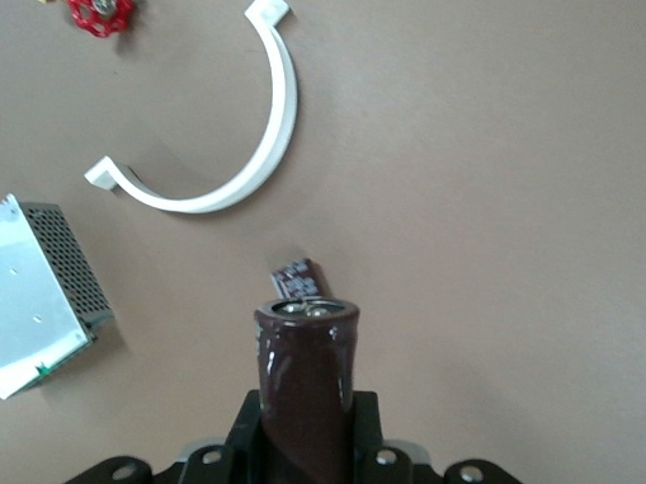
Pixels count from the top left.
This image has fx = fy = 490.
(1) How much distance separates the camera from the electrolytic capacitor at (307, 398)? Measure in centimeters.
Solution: 13.1 cm
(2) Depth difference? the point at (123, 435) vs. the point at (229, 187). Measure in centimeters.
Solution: 5.5 cm
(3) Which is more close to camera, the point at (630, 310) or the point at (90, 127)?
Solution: the point at (630, 310)
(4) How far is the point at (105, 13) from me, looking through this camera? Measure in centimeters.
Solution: 37.4 cm
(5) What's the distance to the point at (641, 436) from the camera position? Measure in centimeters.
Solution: 29.3 cm
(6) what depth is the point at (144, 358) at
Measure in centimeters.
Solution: 39.5 cm
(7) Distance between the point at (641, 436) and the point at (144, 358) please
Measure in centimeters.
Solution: 35.6 cm
